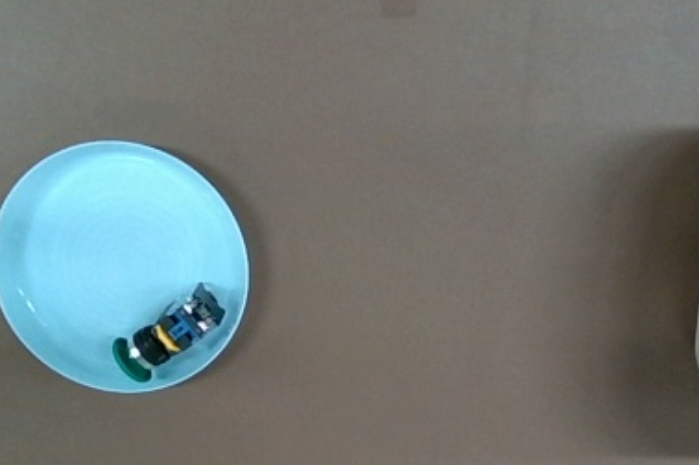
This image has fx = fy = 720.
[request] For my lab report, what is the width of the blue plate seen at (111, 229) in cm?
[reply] 18.4 centimetres
